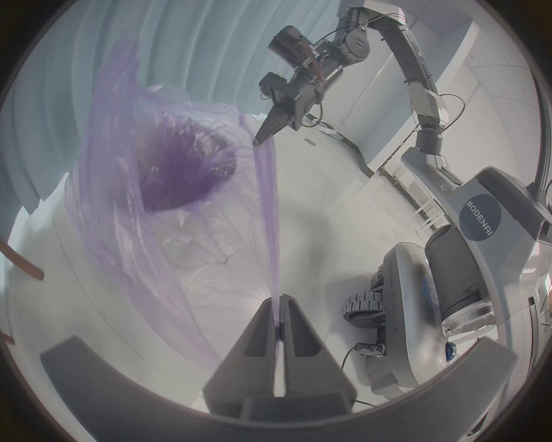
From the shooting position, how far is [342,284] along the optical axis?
17.05 inches

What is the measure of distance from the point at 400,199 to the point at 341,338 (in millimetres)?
2216

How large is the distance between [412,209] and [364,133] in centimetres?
144.3

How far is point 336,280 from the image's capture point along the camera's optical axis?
43.6cm

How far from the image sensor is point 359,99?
1.649 metres

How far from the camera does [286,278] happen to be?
374mm

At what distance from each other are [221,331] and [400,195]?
271.8cm

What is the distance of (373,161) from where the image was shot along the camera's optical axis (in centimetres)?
136.7

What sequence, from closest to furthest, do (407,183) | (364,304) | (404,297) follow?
(404,297) → (364,304) → (407,183)

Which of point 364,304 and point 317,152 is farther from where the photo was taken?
point 317,152

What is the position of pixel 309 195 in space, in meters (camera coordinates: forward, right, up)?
(0.672, 0.155, 0.116)

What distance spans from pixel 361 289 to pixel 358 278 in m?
0.041

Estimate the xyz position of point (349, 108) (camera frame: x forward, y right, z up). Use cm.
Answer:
(181.3, 112.6, 174.1)

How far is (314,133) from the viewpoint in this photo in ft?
5.230

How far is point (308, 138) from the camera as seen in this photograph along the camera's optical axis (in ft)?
4.215

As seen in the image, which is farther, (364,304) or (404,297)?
(364,304)

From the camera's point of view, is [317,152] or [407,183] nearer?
[317,152]

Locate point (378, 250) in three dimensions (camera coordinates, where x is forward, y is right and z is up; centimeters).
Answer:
(65.6, 51.6, -14.8)

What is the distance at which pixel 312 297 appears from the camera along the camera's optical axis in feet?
1.200

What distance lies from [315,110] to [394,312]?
107.85 inches

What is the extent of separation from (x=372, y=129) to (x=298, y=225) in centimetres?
244.7

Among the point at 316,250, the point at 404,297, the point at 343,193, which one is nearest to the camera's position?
the point at 404,297

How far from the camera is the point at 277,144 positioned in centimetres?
89.2
